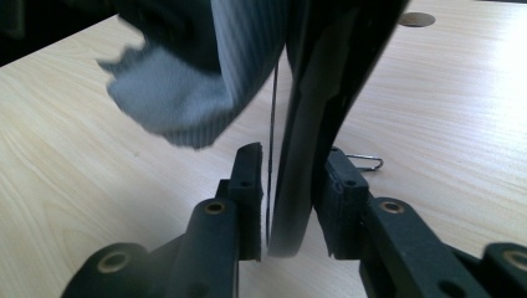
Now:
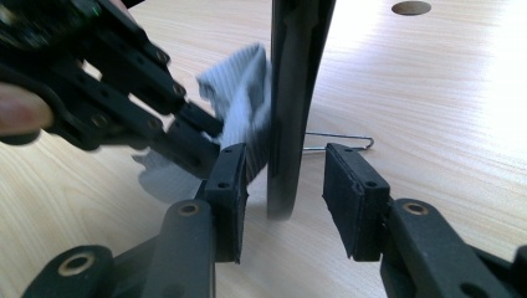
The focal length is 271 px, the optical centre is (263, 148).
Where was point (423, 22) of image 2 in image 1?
[428, 35]
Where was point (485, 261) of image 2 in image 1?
on the gripper
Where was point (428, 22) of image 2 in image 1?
[433, 35]
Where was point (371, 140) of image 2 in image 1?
[380, 161]
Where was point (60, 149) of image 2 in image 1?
[42, 160]
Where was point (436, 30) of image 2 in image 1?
[442, 43]
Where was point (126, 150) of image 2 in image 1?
[115, 163]
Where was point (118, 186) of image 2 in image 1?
[105, 204]
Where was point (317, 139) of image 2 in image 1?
hidden
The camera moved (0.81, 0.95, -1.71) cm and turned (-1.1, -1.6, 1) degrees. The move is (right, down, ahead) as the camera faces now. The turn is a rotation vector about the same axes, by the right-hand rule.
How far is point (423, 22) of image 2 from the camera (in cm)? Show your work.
Same point in image 1: (428, 35)
Lens distortion: small
Corrected for the turn = (428, 35) rotated by (1.1, 1.6, -1) degrees = (438, 24)
Shift in x = 438 − 423 = 15 px
Pixels from centre = 438 − 263 = 175 px
Depth = (focal length × move right − pixels from centre × move ahead) ÷ shift = (271 × 0.81 − 175 × (-1.71)) ÷ 15 = (219.51 − (-299.25)) ÷ 15 = 518.76 ÷ 15 = 34.6 cm
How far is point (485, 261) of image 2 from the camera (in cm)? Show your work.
Same point in image 1: it moves with the camera, so can't triangulate
Depth by eye ≈ 5.8 cm
